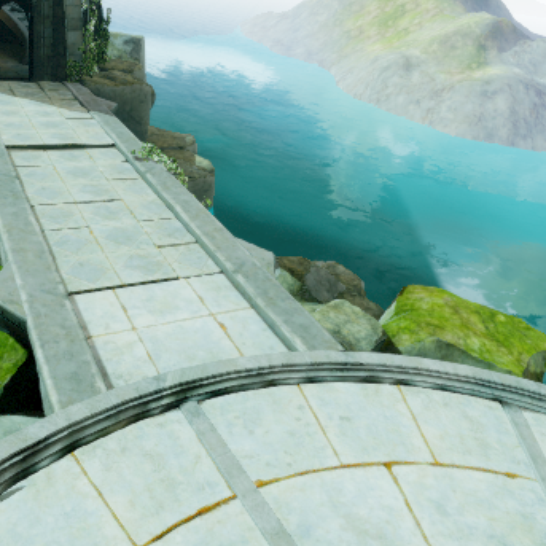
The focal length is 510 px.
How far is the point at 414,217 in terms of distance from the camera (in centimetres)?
3765

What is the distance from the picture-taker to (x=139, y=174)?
11.8 m

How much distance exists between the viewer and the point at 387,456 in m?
6.48

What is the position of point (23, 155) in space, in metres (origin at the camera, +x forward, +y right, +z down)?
(11.33, -6.03, -2.85)

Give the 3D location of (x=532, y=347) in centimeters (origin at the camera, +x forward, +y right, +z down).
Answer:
(1333, 593, 172)

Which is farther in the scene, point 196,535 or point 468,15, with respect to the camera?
point 468,15

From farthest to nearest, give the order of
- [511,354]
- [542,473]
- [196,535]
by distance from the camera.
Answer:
[511,354], [542,473], [196,535]

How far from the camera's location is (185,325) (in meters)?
7.66

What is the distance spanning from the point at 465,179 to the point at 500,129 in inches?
250

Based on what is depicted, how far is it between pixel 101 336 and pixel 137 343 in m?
0.53

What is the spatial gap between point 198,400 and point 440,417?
10.7 ft

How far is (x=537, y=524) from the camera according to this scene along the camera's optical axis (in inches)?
246

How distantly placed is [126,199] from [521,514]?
8383 millimetres

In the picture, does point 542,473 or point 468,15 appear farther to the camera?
point 468,15

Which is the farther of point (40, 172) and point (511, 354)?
point (511, 354)

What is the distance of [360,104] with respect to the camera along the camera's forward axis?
4786 centimetres

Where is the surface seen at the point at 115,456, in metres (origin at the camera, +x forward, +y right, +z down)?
(5.40, -1.74, 1.99)

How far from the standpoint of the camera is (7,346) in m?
7.02

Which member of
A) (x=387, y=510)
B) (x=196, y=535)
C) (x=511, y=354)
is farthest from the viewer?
(x=511, y=354)

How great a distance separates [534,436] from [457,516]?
200 cm

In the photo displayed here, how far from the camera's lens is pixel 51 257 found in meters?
7.89

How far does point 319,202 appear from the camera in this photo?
39.8 m

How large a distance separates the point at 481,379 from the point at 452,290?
29191 millimetres
